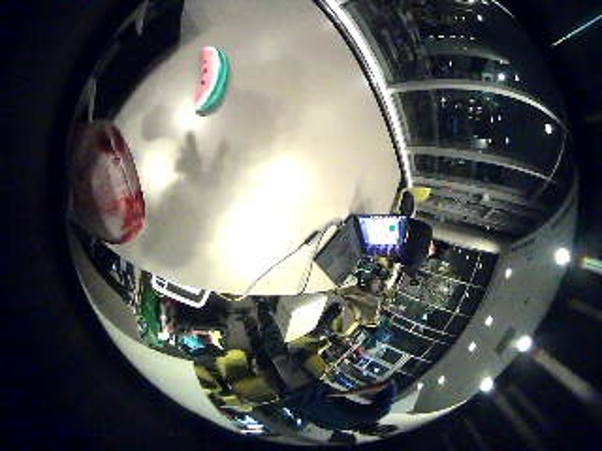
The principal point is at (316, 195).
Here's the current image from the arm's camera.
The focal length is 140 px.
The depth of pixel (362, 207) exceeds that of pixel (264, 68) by 41.2cm.
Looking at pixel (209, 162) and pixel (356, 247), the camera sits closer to pixel (209, 162).
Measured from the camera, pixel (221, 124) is 23.2cm away.
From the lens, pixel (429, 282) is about 297.6cm away.
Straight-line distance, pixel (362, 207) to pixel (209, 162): 62.9cm.
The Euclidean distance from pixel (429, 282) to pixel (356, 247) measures 467.4cm.
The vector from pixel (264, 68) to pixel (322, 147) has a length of 27.6cm.
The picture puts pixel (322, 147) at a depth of 43.3cm.
